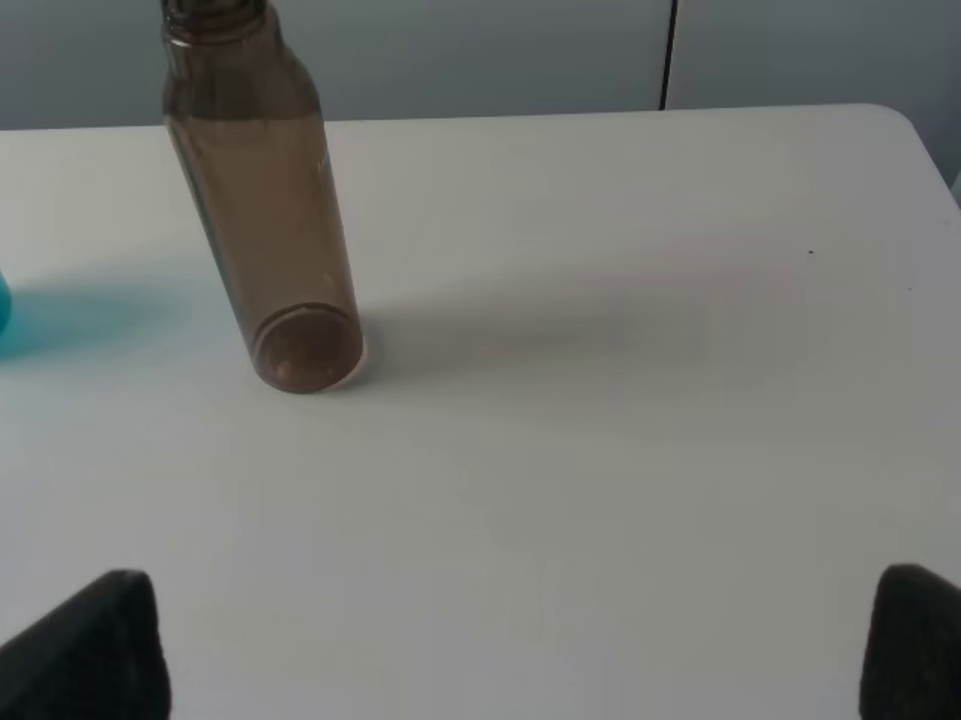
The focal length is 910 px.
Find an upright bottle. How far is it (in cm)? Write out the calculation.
Position in the image: (271, 210)
Edge pixels: (197, 206), (332, 175)
Size in the image = √((332 - 197)² + (206 - 175)²) = 139 px
Actual size ≈ 5.8 cm
Distance from the camera = focal length × actual size / size in the image = 910 × 5.8 / 139 = 38.0 cm
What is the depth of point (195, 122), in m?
0.354
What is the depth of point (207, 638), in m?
0.395
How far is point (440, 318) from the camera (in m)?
0.520
